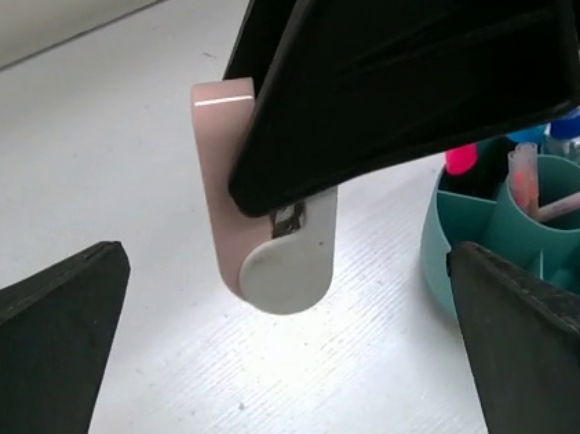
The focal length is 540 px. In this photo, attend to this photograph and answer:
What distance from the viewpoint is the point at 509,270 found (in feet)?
0.376

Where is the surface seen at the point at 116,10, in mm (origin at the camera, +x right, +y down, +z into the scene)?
(-210, -251, 647)

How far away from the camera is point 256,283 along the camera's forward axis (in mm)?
151

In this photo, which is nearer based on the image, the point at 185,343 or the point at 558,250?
the point at 558,250

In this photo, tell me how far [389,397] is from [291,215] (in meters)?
0.294

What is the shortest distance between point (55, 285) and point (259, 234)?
5.1cm

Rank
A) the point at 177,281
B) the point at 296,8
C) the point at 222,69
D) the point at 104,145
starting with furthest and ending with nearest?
the point at 222,69
the point at 104,145
the point at 177,281
the point at 296,8

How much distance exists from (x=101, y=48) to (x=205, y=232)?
283mm

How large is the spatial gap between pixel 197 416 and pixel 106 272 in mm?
286

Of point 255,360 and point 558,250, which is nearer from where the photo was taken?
point 558,250

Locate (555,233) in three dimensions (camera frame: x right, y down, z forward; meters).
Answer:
(0.165, 0.010, 0.329)

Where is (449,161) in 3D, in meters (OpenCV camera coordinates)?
(0.113, -0.039, 0.375)

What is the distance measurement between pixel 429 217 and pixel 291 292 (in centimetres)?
25.0

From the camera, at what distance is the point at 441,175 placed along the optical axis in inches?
15.10

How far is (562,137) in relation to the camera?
36.9cm

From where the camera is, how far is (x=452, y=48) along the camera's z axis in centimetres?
11.1

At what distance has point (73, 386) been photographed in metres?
0.120

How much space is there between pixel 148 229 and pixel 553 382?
1.395ft

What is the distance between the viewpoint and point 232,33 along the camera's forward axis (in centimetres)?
62.0

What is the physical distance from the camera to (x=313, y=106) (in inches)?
4.55

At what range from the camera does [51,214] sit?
1.611ft

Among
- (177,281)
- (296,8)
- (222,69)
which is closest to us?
(296,8)

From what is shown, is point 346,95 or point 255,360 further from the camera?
point 255,360
